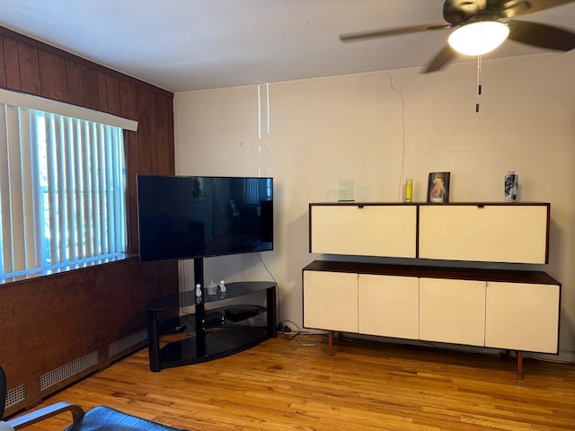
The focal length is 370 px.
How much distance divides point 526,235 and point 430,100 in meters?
1.37

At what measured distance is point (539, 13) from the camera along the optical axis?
2.27m

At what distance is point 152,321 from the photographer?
2883 millimetres

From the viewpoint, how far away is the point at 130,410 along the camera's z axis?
2395mm

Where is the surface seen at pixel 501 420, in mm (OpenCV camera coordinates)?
(1311, 1256, 2238)

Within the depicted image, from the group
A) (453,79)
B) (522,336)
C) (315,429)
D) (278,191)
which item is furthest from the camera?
(278,191)

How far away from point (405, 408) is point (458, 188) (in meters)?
1.83

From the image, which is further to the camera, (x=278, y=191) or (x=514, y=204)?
(x=278, y=191)

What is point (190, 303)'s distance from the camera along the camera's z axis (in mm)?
3031

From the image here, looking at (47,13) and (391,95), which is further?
(391,95)

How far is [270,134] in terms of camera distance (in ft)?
12.1

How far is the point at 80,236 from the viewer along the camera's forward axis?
2.95 meters

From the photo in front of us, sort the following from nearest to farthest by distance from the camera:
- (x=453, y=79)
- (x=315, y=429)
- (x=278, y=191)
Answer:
(x=315, y=429) → (x=453, y=79) → (x=278, y=191)

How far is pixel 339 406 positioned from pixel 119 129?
9.52 feet

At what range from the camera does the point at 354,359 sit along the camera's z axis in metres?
3.10

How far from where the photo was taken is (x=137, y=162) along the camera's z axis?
3.47 meters

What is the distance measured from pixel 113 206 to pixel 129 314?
3.19ft

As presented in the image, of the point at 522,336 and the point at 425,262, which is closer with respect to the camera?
the point at 522,336

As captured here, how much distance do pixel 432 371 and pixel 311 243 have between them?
1397 mm

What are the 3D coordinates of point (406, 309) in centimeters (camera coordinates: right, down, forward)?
(95, 75, 292)

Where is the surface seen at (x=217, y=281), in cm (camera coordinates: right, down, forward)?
(-75, 71, 396)

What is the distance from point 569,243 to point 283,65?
2768mm

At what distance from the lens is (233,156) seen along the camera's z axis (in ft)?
12.6
